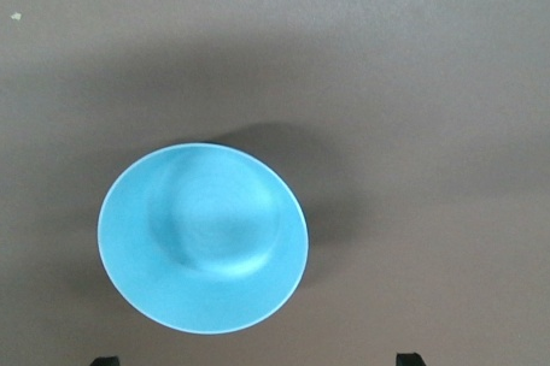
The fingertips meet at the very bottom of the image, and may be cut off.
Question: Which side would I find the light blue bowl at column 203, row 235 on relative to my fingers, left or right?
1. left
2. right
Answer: 1

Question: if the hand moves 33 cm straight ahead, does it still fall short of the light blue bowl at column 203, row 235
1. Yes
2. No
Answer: 2

